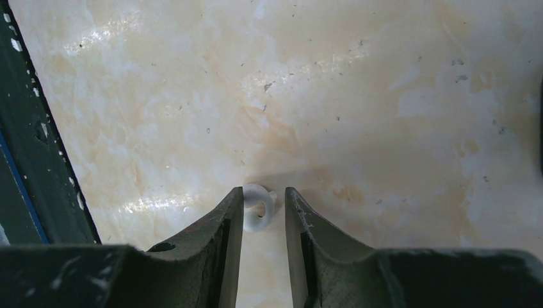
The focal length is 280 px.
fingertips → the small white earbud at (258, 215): 0.021 m
